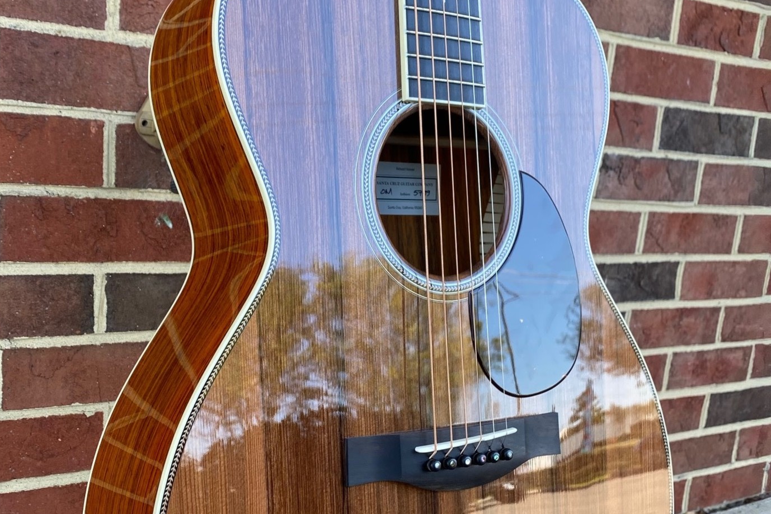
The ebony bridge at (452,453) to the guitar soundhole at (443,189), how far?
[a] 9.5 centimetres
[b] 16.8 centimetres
b

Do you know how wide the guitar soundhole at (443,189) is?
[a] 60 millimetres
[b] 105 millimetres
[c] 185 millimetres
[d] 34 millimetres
b

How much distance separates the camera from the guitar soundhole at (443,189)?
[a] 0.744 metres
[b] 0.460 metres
a

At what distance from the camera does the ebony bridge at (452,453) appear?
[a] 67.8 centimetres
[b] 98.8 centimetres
a

